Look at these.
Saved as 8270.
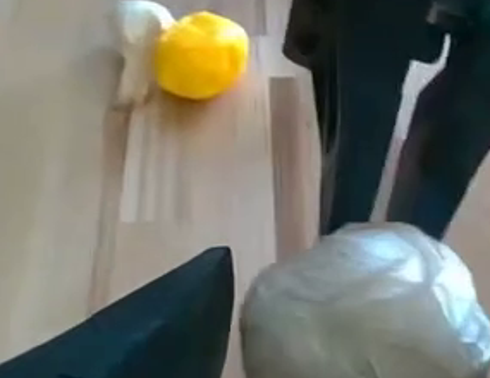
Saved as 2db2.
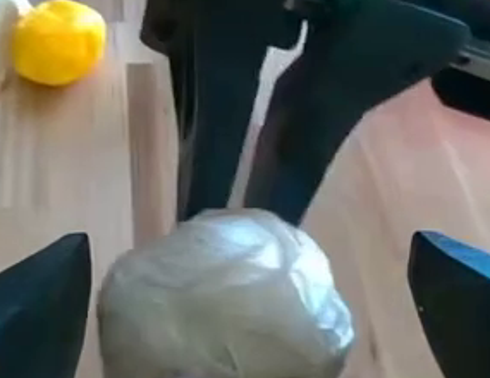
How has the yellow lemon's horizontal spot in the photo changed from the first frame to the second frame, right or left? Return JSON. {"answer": "left"}
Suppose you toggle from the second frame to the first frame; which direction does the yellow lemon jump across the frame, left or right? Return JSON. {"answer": "right"}
